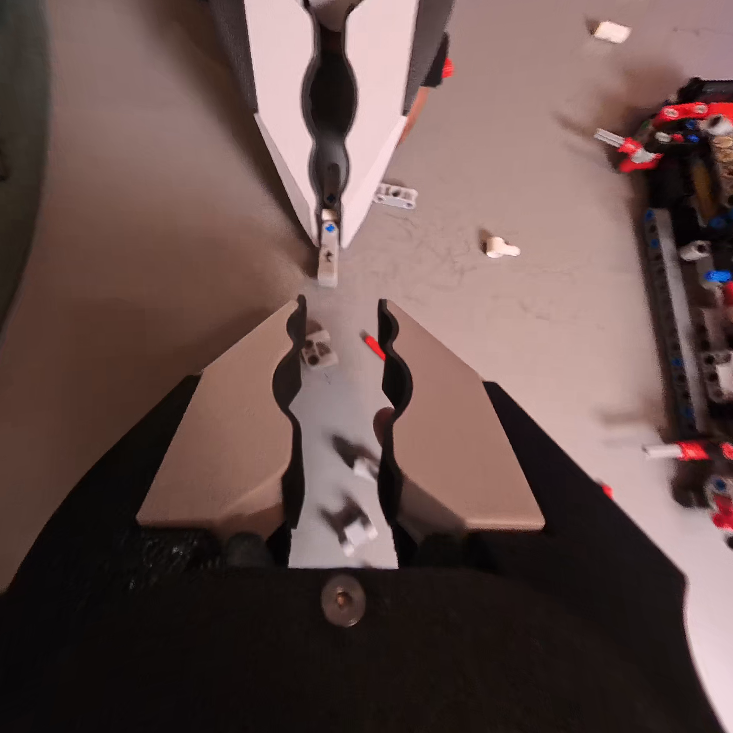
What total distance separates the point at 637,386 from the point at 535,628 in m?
0.193

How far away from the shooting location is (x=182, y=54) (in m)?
0.197

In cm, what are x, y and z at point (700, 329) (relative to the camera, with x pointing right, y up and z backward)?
(17.0, 2.0, -20.3)

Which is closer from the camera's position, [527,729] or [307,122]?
[527,729]

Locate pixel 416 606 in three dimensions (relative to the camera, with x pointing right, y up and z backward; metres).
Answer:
(0.006, -0.031, -0.052)

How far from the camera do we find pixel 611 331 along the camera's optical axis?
0.205m

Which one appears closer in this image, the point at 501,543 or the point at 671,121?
the point at 501,543

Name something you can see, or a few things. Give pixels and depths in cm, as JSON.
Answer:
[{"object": "link", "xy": [328, 251], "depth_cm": 17.6}, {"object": "model", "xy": [731, 301], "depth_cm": 20.3}]

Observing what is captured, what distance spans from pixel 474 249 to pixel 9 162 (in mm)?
240

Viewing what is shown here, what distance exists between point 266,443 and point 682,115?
26.0 cm

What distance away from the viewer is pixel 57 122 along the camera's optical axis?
0.186 metres

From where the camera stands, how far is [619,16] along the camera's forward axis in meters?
0.228

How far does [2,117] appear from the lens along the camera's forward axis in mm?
164

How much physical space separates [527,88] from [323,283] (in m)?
0.175

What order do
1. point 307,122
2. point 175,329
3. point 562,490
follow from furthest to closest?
point 175,329, point 307,122, point 562,490

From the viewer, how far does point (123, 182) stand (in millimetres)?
186

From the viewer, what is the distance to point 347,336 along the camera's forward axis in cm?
19.0

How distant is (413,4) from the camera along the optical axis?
0.418 feet
